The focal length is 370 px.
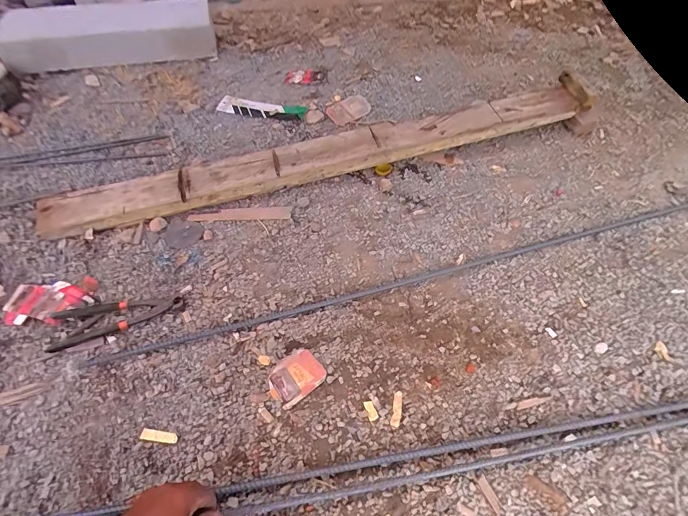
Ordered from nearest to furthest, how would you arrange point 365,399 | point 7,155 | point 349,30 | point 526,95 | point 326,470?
point 326,470 < point 365,399 < point 7,155 < point 526,95 < point 349,30

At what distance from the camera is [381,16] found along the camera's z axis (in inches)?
56.98

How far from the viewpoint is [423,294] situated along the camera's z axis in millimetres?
717

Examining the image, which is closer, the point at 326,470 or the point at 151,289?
the point at 326,470

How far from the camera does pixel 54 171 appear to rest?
793 mm

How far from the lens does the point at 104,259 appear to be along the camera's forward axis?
2.299ft

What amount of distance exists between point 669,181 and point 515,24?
0.893m

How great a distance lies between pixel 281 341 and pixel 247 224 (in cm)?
27.7

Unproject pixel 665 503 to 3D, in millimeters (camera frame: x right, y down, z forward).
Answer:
(453, 345, 518)

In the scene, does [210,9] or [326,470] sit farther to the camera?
[210,9]

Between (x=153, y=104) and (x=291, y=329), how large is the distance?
2.283 ft

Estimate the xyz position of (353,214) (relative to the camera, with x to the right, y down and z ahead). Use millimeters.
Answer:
(21, -97, 827)

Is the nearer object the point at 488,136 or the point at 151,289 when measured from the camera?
the point at 151,289

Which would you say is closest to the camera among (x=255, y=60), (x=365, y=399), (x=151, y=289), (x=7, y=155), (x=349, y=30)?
(x=365, y=399)

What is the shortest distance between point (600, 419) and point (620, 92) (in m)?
1.043

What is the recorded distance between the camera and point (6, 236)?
71.0cm

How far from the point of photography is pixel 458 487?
527mm

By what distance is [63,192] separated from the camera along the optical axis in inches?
30.05

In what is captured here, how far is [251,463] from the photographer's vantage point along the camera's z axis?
0.543 m

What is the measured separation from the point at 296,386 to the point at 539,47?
1428 mm

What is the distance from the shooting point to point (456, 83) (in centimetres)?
114.3

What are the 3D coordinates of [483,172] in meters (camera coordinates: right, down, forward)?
(0.349, -0.215, 0.923)

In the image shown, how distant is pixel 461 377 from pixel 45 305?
0.735m
